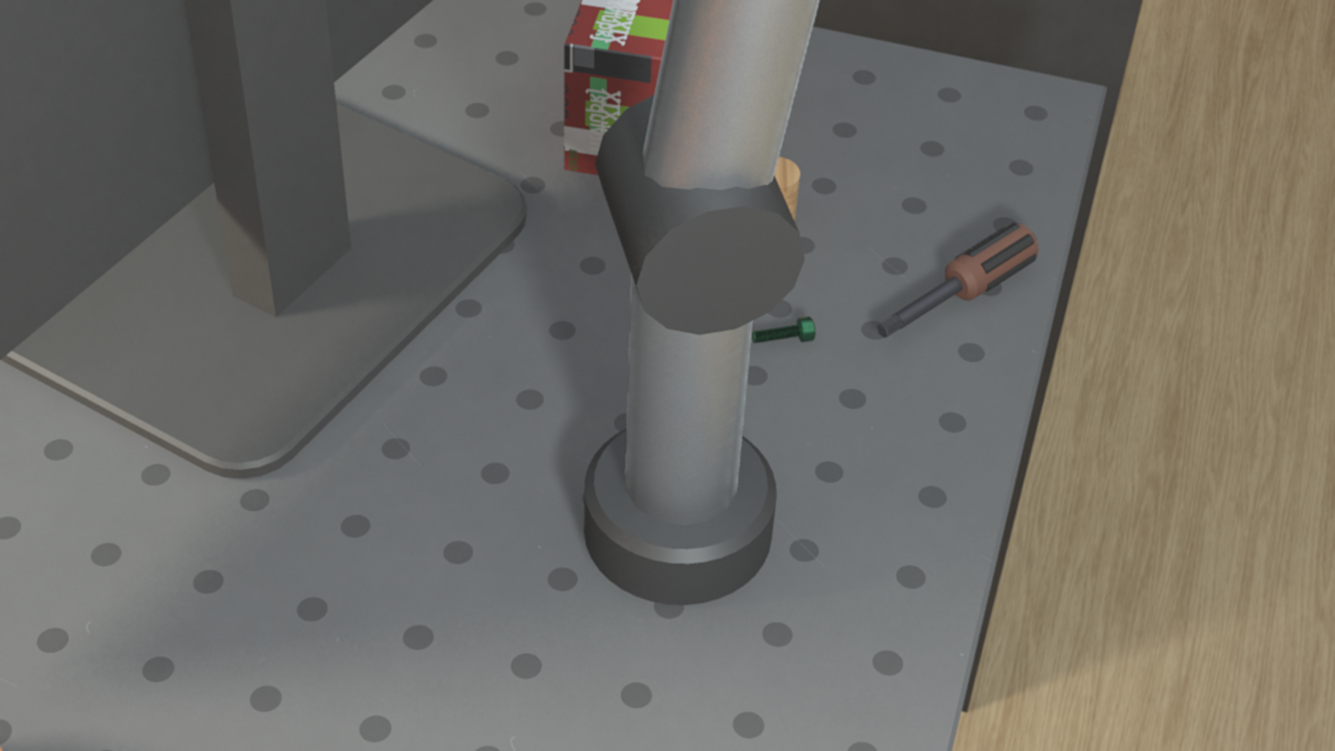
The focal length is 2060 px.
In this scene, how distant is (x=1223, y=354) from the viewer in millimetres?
2267

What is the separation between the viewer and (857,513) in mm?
875

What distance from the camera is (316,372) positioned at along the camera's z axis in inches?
35.69

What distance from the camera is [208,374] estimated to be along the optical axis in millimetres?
903

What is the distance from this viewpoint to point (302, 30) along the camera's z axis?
854 mm

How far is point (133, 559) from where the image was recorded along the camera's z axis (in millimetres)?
844

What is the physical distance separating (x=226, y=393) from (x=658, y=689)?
0.237 meters

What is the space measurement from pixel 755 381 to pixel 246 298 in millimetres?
233

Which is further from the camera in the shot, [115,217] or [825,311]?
[825,311]

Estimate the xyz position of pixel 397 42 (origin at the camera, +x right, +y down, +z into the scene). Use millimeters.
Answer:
(-142, -176, 1087)

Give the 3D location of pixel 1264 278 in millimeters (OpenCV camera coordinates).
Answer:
(682, -110, 2353)

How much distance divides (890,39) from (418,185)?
524 millimetres

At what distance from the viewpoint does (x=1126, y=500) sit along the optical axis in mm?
2115

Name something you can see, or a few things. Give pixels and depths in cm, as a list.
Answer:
- bolt [788, 332]: 93.8 cm

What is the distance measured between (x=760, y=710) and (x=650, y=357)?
15.0 cm

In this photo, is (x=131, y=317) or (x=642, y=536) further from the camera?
(x=131, y=317)

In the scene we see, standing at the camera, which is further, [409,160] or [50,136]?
[409,160]

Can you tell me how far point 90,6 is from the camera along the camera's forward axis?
2.538 ft
